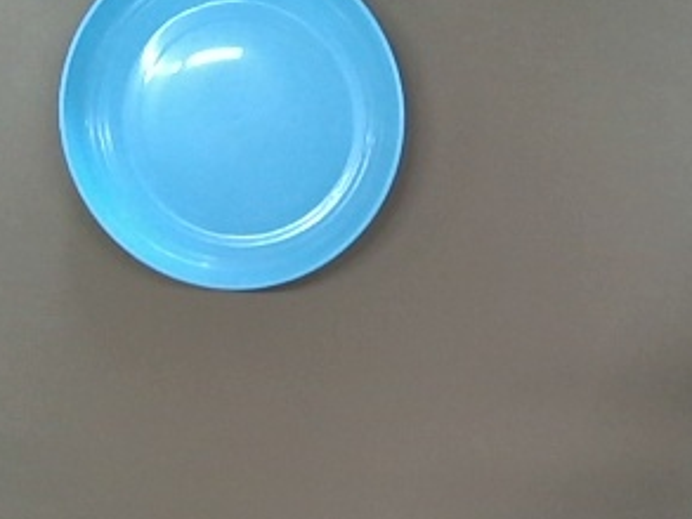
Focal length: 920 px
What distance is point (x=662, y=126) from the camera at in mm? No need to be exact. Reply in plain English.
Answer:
Point (x=662, y=126) sits about 543mm away.
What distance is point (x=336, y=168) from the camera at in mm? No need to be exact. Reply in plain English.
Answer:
Point (x=336, y=168) sits about 548mm away.
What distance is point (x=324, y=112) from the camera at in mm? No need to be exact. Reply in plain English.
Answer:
Point (x=324, y=112) sits about 545mm away.
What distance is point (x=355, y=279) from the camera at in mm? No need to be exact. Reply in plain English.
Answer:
Point (x=355, y=279) sits about 562mm away.
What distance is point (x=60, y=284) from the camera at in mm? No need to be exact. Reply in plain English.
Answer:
Point (x=60, y=284) sits about 571mm away.
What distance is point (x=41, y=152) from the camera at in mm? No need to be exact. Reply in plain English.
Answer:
Point (x=41, y=152) sits about 562mm away.
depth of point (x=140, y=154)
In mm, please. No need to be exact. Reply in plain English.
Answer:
554mm from the camera.
